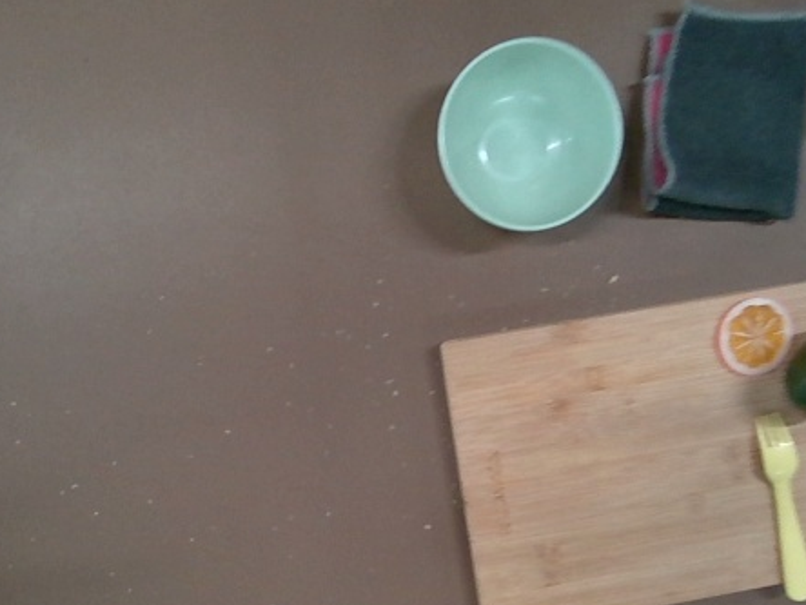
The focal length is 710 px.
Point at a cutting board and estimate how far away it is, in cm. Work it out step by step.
Position in the image: (630, 456)
Opposite edges: (653, 308), (702, 598)
Size in pixels = sqrt((702 - 653)^2 + (598 - 308)^2) = 294 px
Real size ≈ 23.6 cm
Distance from the camera = focal length * real size / size in pixels = 710 * 23.6 / 294 = 57.0 cm
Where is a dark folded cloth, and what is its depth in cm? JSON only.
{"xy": [734, 109], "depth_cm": 48.4}
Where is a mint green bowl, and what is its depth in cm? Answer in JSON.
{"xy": [530, 133], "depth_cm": 48.9}
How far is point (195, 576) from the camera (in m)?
0.556
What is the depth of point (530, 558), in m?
0.547
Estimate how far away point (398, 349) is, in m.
0.529
